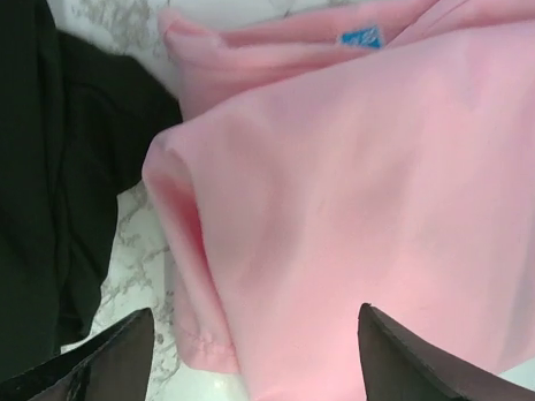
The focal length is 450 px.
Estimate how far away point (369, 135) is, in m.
0.182
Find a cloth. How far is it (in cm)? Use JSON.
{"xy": [412, 175], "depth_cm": 19.5}
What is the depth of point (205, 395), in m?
0.248
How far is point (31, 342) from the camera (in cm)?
18.8
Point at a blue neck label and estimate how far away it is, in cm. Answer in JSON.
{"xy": [369, 37], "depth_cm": 20.8}
